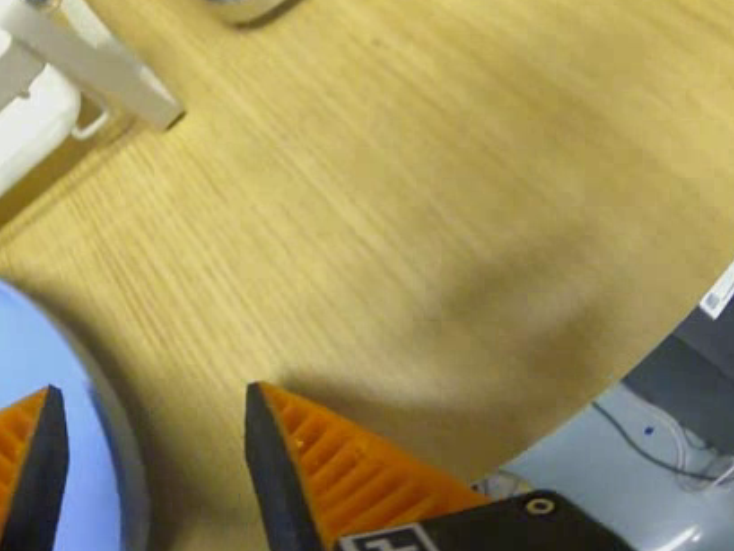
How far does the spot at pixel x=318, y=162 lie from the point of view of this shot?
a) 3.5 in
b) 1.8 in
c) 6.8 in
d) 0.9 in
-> c) 6.8 in
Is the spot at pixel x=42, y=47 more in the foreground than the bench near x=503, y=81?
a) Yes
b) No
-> a) Yes
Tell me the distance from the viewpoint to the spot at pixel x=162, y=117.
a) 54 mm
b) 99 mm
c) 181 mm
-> c) 181 mm
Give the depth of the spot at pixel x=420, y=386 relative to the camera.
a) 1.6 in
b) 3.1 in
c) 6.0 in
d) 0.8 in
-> c) 6.0 in
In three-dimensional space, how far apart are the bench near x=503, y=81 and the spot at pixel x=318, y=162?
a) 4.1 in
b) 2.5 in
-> b) 2.5 in
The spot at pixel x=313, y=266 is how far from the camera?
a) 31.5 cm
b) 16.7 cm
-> b) 16.7 cm
